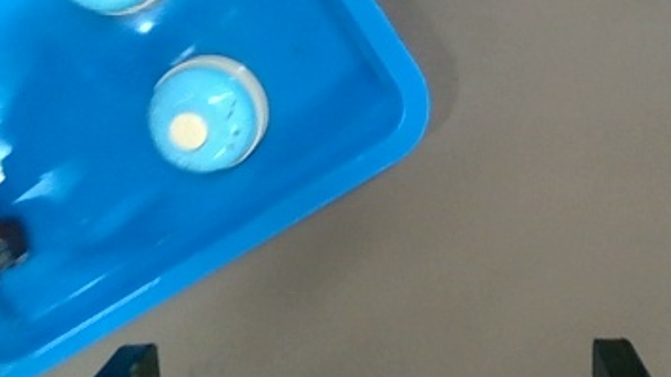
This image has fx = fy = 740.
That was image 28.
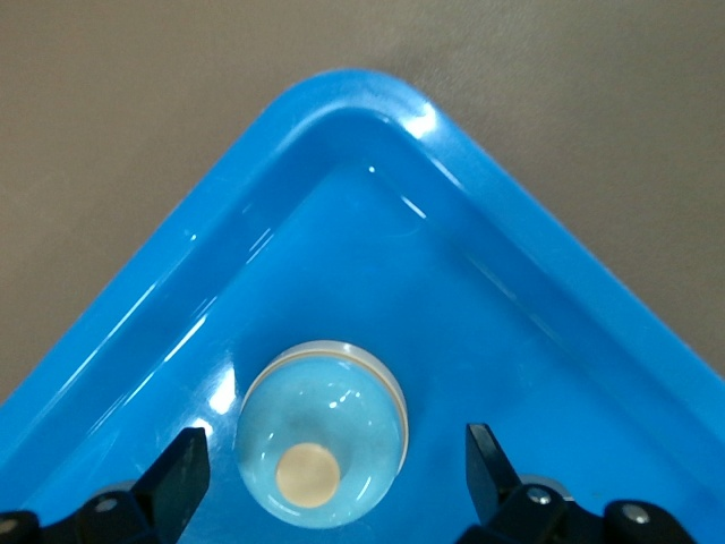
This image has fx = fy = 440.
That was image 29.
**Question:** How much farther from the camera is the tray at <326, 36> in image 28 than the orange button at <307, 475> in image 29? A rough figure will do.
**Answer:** 284 millimeters

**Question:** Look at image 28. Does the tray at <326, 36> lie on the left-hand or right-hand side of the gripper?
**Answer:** Left

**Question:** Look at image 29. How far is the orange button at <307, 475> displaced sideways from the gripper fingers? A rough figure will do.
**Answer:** Left by 7 millimeters

